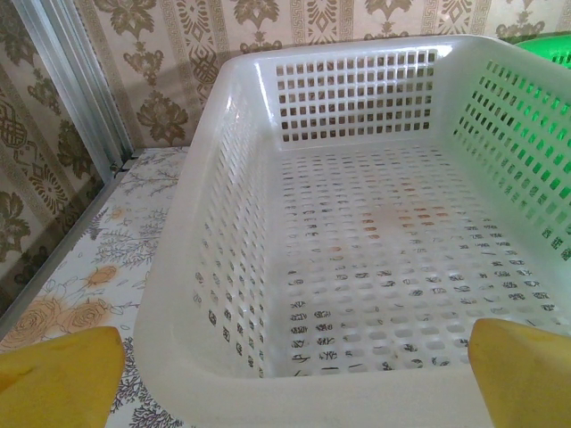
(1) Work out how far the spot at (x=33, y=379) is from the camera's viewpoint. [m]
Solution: 0.066
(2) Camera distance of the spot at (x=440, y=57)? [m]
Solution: 0.347
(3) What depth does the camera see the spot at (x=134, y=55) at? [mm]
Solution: 411
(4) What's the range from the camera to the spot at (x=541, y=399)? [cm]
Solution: 6.9
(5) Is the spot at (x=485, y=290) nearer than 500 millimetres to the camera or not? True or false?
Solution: True
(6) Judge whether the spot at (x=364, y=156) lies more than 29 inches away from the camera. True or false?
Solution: False
